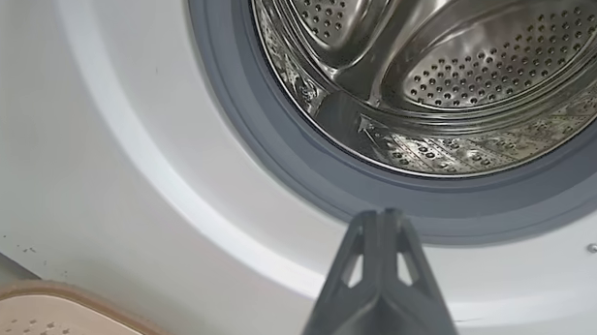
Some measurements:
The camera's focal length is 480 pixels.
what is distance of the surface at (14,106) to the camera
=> 15.9 in.
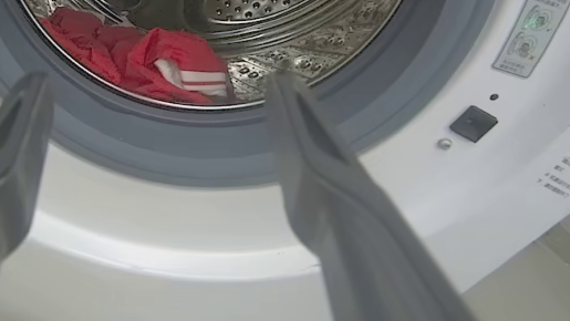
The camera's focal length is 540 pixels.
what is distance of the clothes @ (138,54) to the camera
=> 19.6 in.
